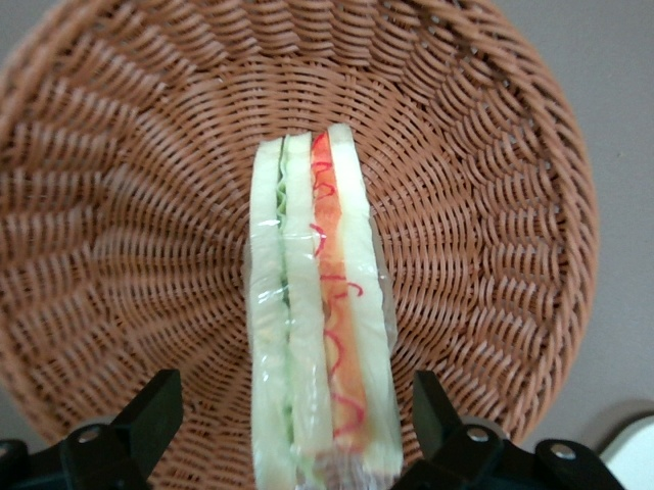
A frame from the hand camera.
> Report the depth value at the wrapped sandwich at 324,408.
~12.4 centimeters.
